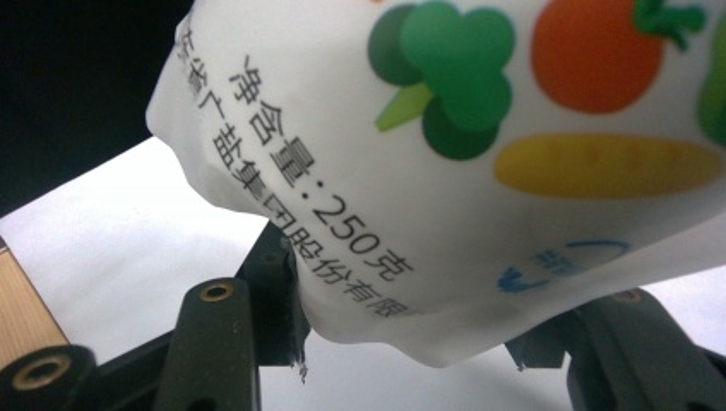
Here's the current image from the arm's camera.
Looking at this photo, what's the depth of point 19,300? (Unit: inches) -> Relative to the camera, point 19,300 sits at a depth of 8.8 inches.
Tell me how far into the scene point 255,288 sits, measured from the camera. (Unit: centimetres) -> Point 255,288 lies at roughly 7.8 centimetres from the camera.
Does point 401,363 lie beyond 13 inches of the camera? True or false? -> False.
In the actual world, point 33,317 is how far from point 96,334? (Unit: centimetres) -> Point 33,317 and point 96,334 are 5.7 centimetres apart.
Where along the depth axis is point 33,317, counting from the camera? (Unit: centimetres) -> The distance between the lens and point 33,317 is 20.8 centimetres.
